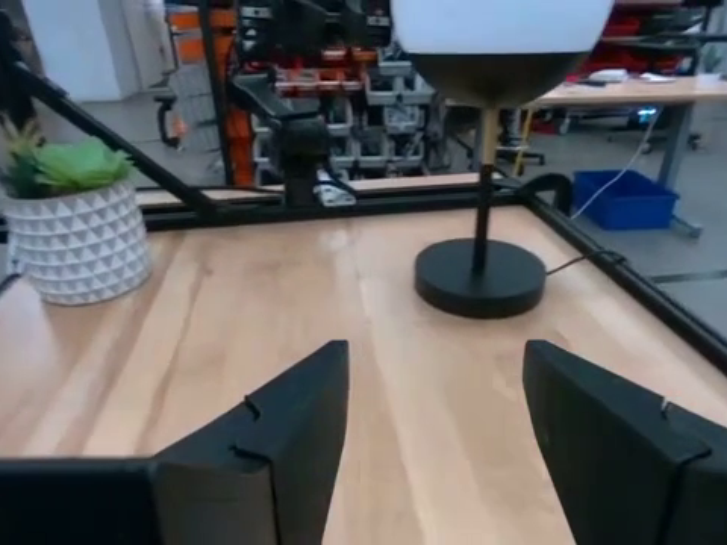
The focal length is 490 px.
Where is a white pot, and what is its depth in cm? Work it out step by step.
Location: (79, 247)
Edges: (71, 195), (87, 303)
Apparent size = sqrt((87 - 71)**2 + (303 - 195)**2) = 109 px
Real size ~ 12.2 cm
Depth = focal length * real size / apparent size = 490 * 12.2 / 109 = 54.8 cm
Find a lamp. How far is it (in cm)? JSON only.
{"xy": [494, 52], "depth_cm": 39.1}
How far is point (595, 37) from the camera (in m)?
0.410
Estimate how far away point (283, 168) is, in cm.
73.9
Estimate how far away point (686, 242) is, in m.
2.660
